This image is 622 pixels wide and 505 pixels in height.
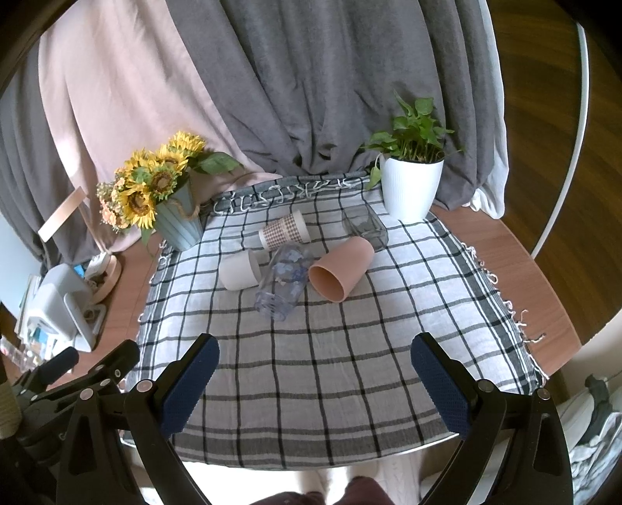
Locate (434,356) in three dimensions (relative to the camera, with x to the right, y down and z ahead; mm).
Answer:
(49, 36, 83)

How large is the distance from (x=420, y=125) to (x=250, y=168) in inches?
18.47

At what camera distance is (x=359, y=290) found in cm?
40.6

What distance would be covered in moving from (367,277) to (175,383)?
385 mm

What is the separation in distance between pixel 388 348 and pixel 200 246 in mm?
482

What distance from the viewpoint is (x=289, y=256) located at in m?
0.381

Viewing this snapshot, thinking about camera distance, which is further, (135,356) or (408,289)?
(408,289)

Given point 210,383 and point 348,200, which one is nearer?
point 210,383

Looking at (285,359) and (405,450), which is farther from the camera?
(285,359)

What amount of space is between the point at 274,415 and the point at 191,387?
10.14 inches

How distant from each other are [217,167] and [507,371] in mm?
691

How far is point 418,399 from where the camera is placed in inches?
10.50

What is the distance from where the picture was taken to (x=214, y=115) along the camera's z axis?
19.50 inches

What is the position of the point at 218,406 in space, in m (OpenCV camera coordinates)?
(-0.142, 0.207, 0.293)

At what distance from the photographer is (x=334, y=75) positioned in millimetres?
369

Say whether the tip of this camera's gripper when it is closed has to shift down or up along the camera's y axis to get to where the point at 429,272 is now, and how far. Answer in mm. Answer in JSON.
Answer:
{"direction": "up", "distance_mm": 27}

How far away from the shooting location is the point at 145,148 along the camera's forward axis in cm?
44.5

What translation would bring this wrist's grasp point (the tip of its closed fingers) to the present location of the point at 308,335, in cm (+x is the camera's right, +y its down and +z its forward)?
(-1.0, 7.0, 23.2)

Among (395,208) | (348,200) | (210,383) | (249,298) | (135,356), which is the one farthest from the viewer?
(348,200)

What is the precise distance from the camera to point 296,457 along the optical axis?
0.776ft

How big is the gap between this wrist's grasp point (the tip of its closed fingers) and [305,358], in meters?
0.230

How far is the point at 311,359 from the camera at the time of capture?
0.333 meters

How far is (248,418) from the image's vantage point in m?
0.279

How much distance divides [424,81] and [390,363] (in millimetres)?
550

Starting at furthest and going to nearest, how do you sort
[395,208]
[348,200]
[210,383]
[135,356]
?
[348,200] → [395,208] → [210,383] → [135,356]

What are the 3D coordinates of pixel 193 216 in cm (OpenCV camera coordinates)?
(-28.6, -12.1, 51.0)

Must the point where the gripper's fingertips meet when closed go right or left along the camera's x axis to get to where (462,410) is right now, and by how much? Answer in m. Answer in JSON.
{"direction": "right", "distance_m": 0.048}
